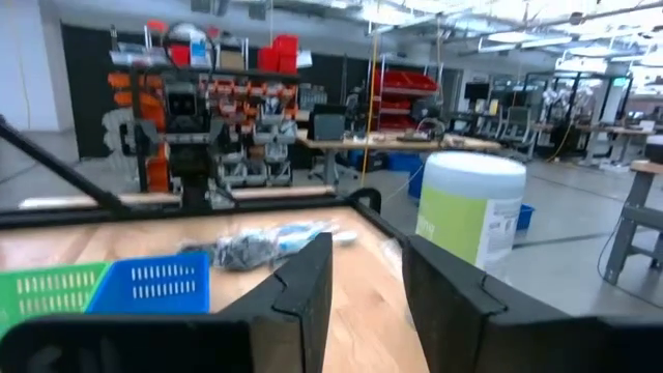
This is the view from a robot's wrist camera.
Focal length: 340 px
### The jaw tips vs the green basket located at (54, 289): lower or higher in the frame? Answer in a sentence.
The jaw tips are higher in the frame.

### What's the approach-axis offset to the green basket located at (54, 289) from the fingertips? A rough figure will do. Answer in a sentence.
Depth-wise, along the approach, the green basket lies in front of the fingers by 0.23 m.

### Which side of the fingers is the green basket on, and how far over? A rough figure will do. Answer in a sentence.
The side-to-side move that centers the gripper on the green basket is 0.34 m left.

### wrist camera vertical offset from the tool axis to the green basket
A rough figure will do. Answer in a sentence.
In end-effector coordinates, the vertical delta from the gripper's pointing axis to the green basket is 0.19 m down.

